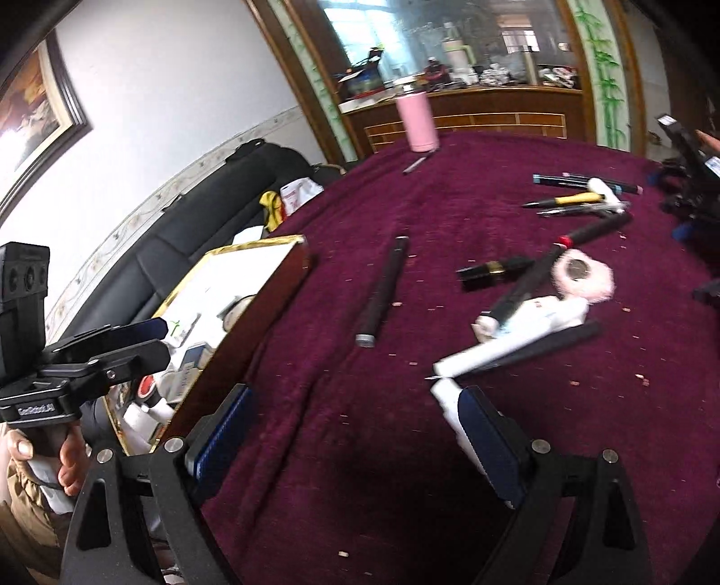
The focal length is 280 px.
Q1. Compared with the pink puff at pixel <585, 275>, is the black lipstick at pixel <491, 270> closer to the camera?
A1. no

Q2. What depth does the camera see the white tube at pixel <450, 405> at?
A2. The white tube at pixel <450, 405> sits about 15.9 cm away.

Q3. I'm wondering how far the long black stick at pixel <383, 293> is from the pink puff at pixel <585, 275>.
A3. About 18.9 cm.

Q4. Hey, which is nearer the camera, the spot at pixel <420, 449> or the long black stick at pixel <383, 293>?
A4. Should be the spot at pixel <420, 449>.

Q5. Which one is closer up, the spot at pixel <262, 384> or the spot at pixel <247, 134>?
A5. That would be the spot at pixel <262, 384>.

Q6. Tell me the distance between the camera and the spot at pixel <542, 323>.
A6. It's roughly 16.2 cm from the lens.

